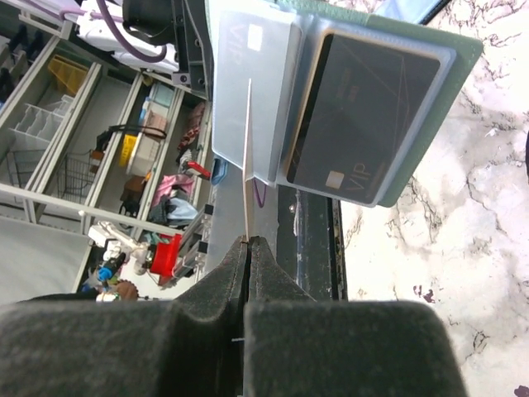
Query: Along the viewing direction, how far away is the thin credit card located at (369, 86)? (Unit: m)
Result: 0.149
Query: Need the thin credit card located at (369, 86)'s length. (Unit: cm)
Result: 8.1
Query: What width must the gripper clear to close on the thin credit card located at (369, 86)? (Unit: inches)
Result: 2.0
